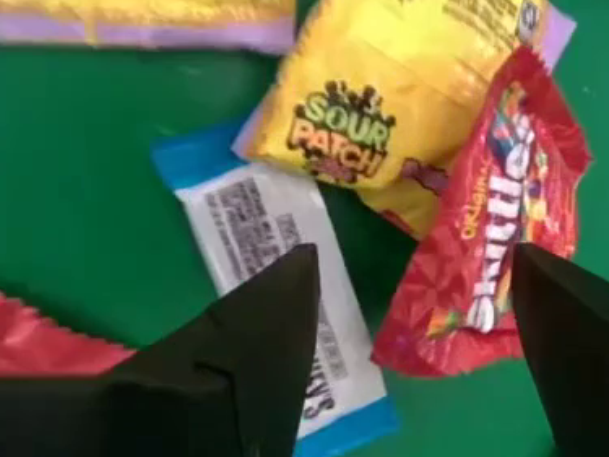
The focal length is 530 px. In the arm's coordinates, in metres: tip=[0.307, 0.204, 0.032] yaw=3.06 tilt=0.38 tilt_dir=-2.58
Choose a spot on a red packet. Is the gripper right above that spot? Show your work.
Red packet: pixel (497, 221)
Going straight down, the gripper lands at: (365, 232)
Gap right in the picture ≈ 0.026 m
Gap up in the picture ≈ 0.006 m
Picture right, in the arm's axes = (cos(yaw), sin(yaw)) = (cos(3.06), sin(3.06)) = (-0.997, 0.082)
Picture up, in the arm's axes = (-sin(yaw), cos(yaw)) = (-0.082, -0.997)
Move = gap right × picture right + gap up × picture up = 0.026 × (-0.997, 0.082) + 0.006 × (-0.082, -0.997) = (-0.026, -0.004) m
New position = tip + move = (0.307, 0.204) + (-0.026, -0.004) = (0.281, 0.200) m
Length of the move = √((-0.026)² + (-0.004)²) = 0.026 m
Lined up (within 0.02 m)? 0.026 ≥ 0.02, so no
